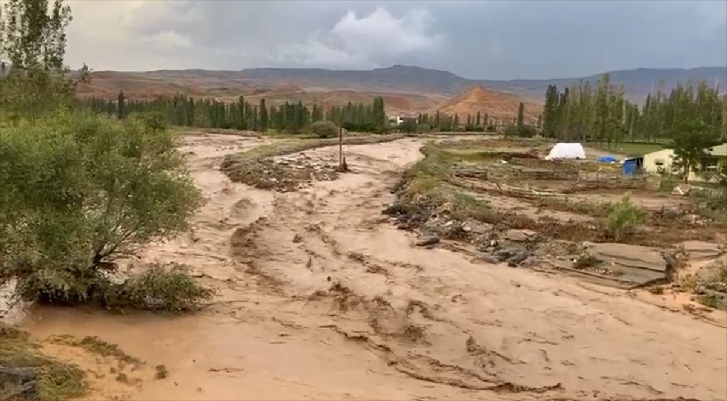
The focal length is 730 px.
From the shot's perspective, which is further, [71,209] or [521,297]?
[521,297]

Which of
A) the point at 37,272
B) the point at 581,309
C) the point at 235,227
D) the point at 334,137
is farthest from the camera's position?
the point at 334,137

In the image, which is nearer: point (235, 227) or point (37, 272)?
point (37, 272)

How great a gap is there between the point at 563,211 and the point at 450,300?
12.4m

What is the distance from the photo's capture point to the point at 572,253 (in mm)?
20078

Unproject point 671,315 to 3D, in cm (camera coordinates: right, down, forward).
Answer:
(673, 252, 1595)

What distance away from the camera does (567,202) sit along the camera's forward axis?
28.9 metres

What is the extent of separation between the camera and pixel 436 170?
1564 inches

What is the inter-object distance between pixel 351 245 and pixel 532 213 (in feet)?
26.4

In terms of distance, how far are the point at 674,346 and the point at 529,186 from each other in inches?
900

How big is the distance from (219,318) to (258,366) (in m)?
2.50

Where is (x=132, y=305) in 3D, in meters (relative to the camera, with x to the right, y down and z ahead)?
(-4.43, 2.02, 13.98)

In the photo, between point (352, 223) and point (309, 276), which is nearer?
point (309, 276)

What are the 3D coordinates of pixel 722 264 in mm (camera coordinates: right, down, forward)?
(9393, 1665, 19094)

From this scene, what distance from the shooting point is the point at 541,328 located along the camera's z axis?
49.1 ft

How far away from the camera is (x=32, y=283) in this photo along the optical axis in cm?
1344

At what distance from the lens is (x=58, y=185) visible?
42.9 ft

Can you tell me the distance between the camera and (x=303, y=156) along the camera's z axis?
136 feet

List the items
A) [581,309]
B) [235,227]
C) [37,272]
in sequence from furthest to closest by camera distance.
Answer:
[235,227], [581,309], [37,272]

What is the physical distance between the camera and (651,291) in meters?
17.5

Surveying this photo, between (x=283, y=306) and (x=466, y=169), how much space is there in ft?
94.5

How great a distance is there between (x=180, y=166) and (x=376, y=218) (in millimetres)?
12173

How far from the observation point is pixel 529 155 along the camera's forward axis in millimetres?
60531
